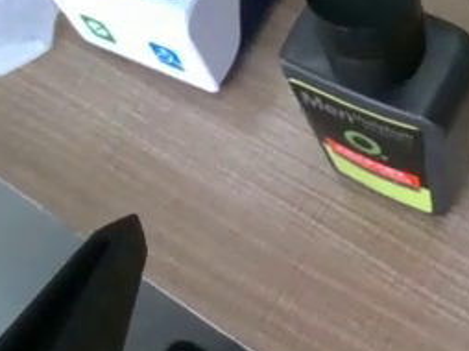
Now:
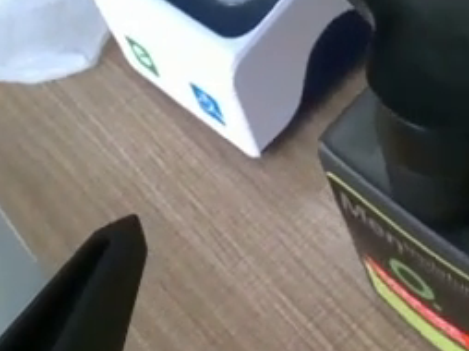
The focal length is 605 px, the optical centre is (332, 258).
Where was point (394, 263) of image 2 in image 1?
[348, 134]
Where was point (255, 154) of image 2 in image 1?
[215, 89]
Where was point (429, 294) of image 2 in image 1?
[376, 149]
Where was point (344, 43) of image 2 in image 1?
out of view
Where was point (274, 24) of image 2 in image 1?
out of view
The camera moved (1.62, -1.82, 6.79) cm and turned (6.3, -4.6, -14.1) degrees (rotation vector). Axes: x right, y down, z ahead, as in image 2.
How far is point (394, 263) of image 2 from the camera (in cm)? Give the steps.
Match in image 1: (348, 134)
Lens distortion: small
With the camera's turn undone = (348, 134) rotated by (-6.3, 4.6, 14.1) degrees = (417, 214)
Parallax in y = 214 - 263 = -49 px
Pixels from centre = 214 - 258 = -44 px
Depth = (focal length * move down - pixels from centre * move ahead) / parallax = (605 * (-1.82) - (-44) * 6.79) / (-49) = (-1101.1 - (-298.76)) / (-49) = -802.34 / (-49) = 16.4 cm
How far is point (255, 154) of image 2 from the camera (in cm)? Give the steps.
Match in image 1: (215, 89)
Lens distortion: small
With the camera's turn undone = (215, 89) rotated by (-6.3, 4.6, 14.1) degrees = (302, 143)
Parallax in x = 302 - 255 = 47 px
Pixels from centre = 302 - 332 = -30 px
Depth = (focal length * move right - pixels from centre * move ahead) / parallax = (605 * 1.62 - (-30) * 6.79) / 47 = (980.1 - (-203.7)) / 47 = 1183.8 / 47 = 25.2 cm
